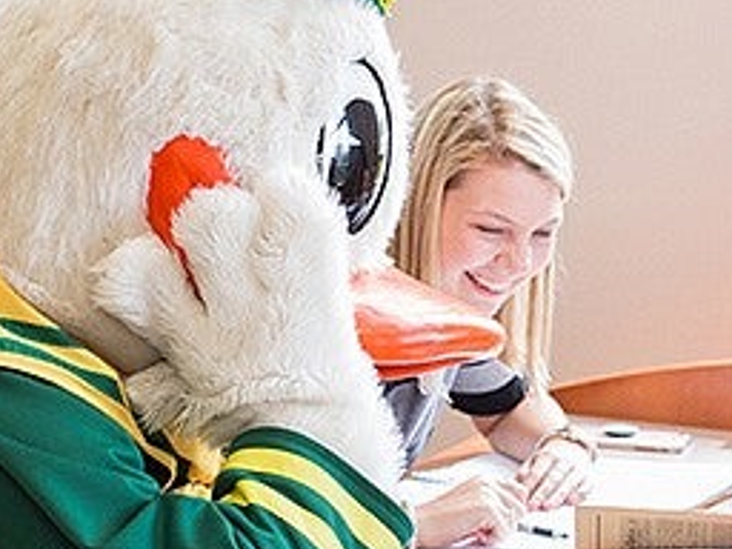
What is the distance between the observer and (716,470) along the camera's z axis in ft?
9.85

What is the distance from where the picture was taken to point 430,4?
4064 millimetres

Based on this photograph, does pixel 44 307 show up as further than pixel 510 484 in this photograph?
No

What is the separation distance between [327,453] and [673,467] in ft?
3.54

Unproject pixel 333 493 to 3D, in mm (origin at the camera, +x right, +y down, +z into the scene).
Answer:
(-23, 156, 1985)

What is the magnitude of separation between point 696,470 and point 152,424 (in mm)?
1120

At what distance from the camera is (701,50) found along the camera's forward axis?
3.87 meters

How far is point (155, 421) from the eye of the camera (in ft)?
6.61

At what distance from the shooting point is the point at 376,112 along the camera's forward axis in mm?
2184

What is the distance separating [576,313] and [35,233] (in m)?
2.08

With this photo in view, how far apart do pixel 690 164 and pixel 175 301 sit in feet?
6.58

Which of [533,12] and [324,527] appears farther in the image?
[533,12]

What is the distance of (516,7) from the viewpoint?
157 inches

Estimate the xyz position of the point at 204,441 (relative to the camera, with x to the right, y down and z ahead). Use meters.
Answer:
(-0.12, 0.12, 2.01)

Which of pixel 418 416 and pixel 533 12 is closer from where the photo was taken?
pixel 418 416

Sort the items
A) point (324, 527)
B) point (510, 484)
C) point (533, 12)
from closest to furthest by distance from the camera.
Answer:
1. point (324, 527)
2. point (510, 484)
3. point (533, 12)

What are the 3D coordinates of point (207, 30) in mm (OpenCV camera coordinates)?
(-114, -177, 2032)

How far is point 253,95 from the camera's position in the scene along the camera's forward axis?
2040mm

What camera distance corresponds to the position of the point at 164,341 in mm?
2012

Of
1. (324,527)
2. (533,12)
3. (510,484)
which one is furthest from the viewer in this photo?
(533,12)

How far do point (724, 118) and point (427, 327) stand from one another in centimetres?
171

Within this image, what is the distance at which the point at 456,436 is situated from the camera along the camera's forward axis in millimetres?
4125

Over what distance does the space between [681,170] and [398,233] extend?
906 millimetres
